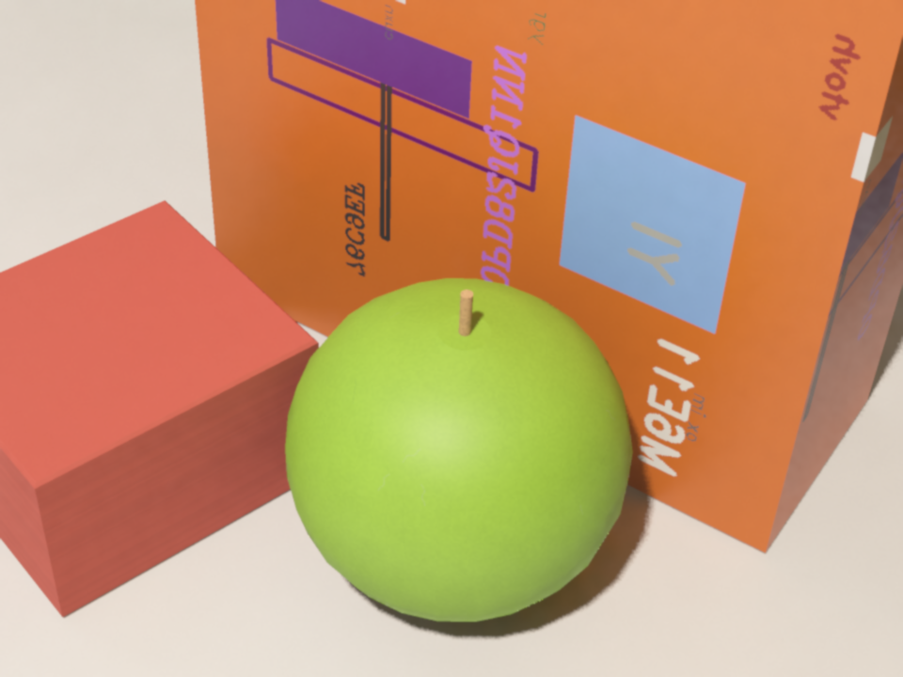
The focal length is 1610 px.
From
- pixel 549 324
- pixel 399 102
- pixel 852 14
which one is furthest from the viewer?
pixel 399 102

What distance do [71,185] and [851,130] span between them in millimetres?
247

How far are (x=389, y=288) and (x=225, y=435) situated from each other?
62 millimetres

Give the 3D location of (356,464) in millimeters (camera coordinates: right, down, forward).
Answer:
(-19, 24, 314)

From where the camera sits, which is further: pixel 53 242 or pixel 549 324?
pixel 53 242

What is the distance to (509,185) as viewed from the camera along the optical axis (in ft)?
1.141

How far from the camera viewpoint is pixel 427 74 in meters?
0.343

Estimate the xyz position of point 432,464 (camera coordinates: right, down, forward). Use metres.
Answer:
(-0.004, 0.024, 0.309)

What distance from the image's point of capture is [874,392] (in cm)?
41.0

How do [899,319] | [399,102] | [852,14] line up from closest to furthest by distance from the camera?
1. [852,14]
2. [399,102]
3. [899,319]

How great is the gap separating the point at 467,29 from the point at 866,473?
0.149 metres

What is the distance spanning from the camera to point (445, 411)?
31.1cm

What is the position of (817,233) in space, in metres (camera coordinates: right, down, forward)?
(0.070, -0.020, 0.308)

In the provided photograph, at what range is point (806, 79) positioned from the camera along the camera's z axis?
0.290 m

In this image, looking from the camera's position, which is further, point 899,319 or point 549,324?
point 899,319

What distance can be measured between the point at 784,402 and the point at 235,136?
147 mm

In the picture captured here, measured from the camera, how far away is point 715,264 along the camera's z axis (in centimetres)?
32.8

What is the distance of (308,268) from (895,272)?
0.142m

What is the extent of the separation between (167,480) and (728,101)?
142mm

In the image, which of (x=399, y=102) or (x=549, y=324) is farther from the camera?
(x=399, y=102)

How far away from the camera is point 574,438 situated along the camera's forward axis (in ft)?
1.039

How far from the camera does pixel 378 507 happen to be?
313 mm

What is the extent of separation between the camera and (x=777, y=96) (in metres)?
0.296
